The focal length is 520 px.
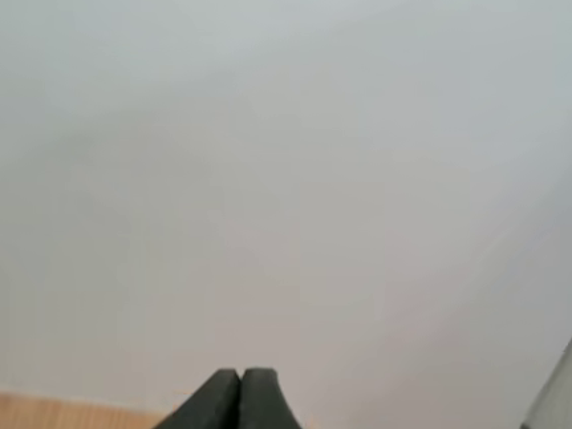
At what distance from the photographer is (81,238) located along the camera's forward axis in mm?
426

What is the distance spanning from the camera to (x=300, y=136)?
410 mm

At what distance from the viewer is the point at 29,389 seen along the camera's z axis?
47.7cm

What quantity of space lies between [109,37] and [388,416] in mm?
438

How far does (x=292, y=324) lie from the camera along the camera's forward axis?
0.475 meters

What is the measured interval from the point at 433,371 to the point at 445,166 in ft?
0.712

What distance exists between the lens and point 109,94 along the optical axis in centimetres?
38.6

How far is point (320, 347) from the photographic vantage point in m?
0.488

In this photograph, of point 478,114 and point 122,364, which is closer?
point 478,114

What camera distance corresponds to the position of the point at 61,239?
0.425m

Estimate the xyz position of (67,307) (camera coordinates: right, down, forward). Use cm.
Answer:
(-19.1, 8.1, 44.9)

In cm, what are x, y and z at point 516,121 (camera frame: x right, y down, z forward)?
(18.9, -7.6, 42.0)

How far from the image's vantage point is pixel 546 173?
0.440 m

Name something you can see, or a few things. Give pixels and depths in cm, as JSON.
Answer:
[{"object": "plain pale wall", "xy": [274, 128], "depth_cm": 40.5}]

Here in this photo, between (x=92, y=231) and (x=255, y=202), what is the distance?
0.135 meters

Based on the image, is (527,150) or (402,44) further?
(527,150)

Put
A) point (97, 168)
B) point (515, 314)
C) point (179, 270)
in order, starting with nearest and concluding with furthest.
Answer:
point (97, 168) → point (179, 270) → point (515, 314)

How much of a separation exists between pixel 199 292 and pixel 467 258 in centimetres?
24.5
